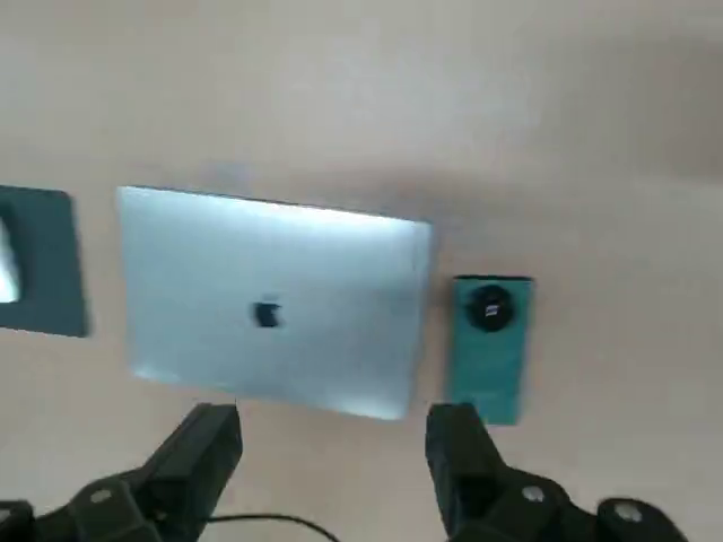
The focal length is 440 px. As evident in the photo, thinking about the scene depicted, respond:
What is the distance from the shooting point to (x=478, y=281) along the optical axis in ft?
1.321

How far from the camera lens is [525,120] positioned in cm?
36.4

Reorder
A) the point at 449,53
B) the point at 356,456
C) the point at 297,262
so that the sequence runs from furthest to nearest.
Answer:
the point at 356,456 > the point at 297,262 > the point at 449,53

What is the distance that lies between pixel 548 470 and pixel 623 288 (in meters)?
0.210

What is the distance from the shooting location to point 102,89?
40.2 centimetres

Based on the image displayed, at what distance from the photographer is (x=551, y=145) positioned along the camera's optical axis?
1.203 ft

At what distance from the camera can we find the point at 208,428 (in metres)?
0.119

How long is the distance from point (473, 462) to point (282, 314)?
34.6 centimetres

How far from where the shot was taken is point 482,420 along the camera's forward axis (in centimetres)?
44.6

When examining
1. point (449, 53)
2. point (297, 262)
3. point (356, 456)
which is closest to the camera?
point (449, 53)

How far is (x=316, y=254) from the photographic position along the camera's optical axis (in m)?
0.409

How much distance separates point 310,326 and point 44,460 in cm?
41.5

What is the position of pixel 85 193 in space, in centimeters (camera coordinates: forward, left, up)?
(43.6, 28.1, 8.3)

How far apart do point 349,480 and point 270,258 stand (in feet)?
0.896

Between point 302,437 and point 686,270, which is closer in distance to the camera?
point 686,270

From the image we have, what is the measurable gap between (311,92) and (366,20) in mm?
73

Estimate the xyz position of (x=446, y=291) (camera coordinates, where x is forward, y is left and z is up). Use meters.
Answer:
(0.416, -0.078, -0.015)

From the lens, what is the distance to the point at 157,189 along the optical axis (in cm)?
41.7

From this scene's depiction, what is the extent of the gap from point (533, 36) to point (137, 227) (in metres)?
0.394

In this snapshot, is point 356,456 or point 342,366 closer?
point 342,366

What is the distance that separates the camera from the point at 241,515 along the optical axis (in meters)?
0.532

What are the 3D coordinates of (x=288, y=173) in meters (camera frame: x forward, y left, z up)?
(0.403, 0.070, 0.094)
